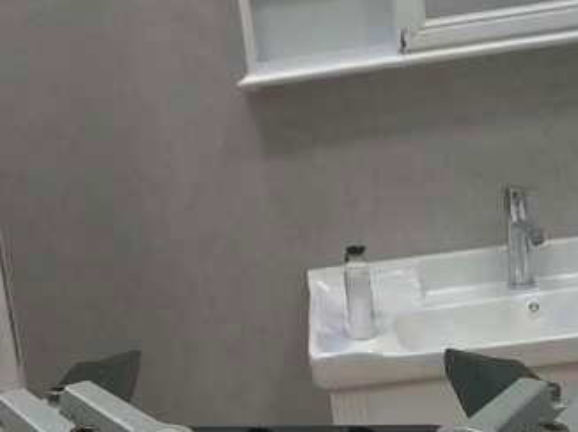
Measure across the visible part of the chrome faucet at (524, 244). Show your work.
Actual span: about 18.3 cm
Edges: (522, 187), (527, 288)
Span in pixels = sqrt((527 - 522)^2 + (288 - 187)^2) = 101 px
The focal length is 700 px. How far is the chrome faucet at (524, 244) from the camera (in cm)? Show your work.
Distance from the camera = focal length * actual span / span in pixels = 700 * 18.3 / 101 = 126.8 cm
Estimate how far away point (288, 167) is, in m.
1.316
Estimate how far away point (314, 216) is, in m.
1.322
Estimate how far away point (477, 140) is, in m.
1.285
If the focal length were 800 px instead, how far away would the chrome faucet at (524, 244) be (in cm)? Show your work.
Distance from the camera = focal length * actual span / span in pixels = 800 * 18.3 / 101 = 145.0 cm
